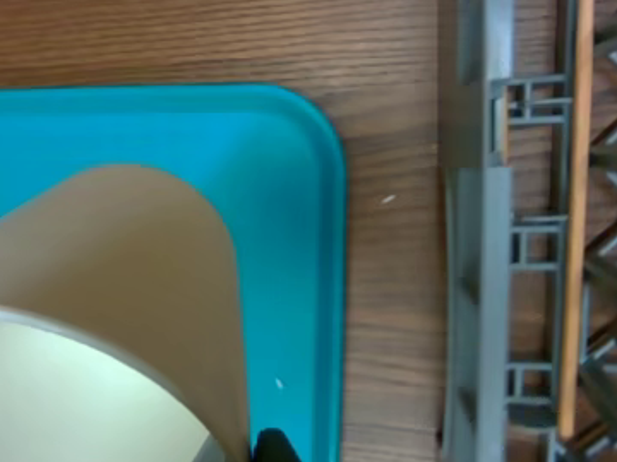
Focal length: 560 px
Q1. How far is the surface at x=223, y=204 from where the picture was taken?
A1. 31.8 centimetres.

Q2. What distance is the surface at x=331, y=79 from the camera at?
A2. 30.3 centimetres.

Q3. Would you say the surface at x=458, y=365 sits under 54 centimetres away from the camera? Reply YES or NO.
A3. YES.

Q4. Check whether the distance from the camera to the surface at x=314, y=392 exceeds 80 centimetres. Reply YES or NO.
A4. NO.

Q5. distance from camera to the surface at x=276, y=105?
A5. 30.3 centimetres.

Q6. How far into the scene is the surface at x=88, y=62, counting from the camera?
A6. 32.0 centimetres.

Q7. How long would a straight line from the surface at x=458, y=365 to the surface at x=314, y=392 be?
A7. 9.8 centimetres.

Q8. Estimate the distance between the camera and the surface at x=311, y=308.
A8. 31.9 centimetres.

